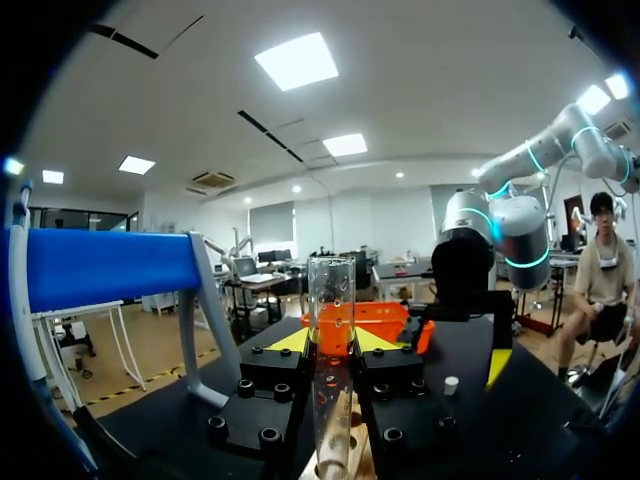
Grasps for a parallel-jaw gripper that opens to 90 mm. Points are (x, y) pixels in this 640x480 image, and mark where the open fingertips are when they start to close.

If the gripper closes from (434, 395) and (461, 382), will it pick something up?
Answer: Yes

